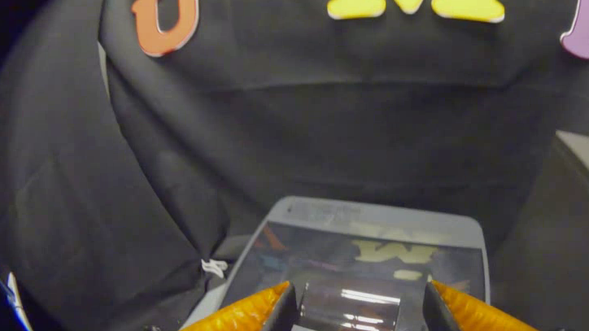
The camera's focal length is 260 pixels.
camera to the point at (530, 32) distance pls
approximately 8.7 inches
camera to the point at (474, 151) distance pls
approximately 14.6 inches
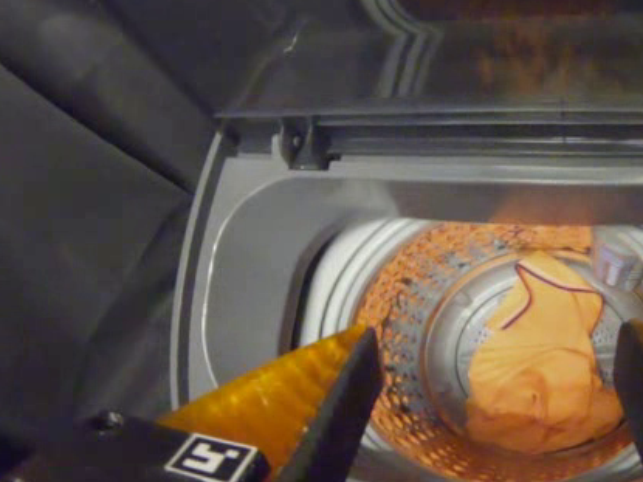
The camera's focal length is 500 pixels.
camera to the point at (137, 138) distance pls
approximately 39.7 inches
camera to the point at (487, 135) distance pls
approximately 8.9 inches
